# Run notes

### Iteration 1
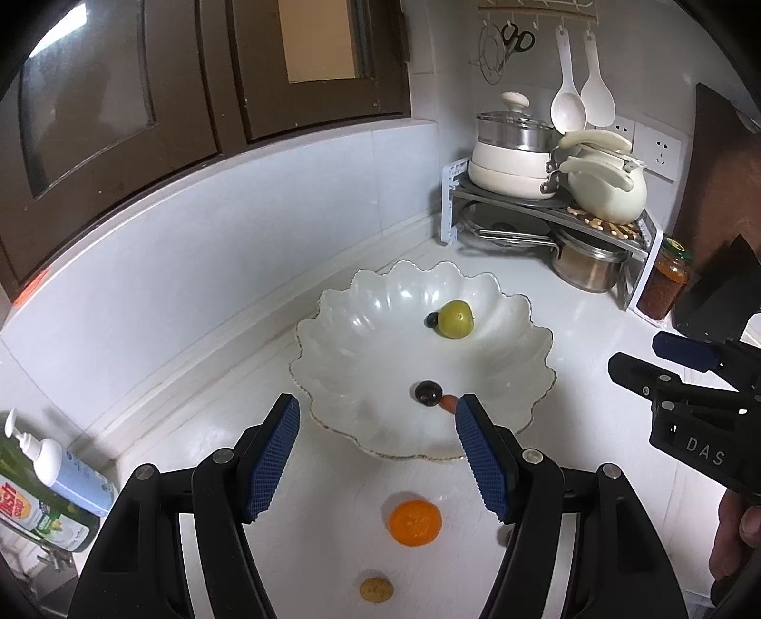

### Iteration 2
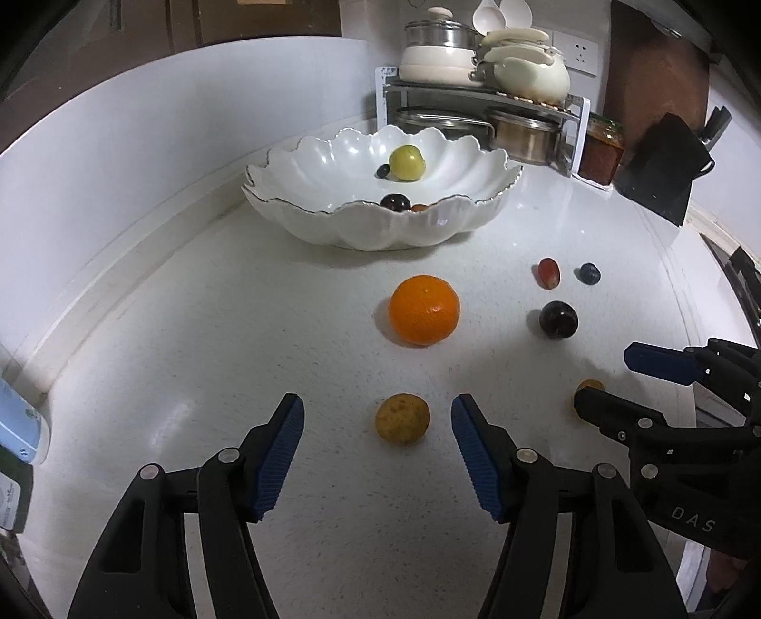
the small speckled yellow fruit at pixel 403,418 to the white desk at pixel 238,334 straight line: 139 mm
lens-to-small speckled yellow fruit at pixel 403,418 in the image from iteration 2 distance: 132 mm
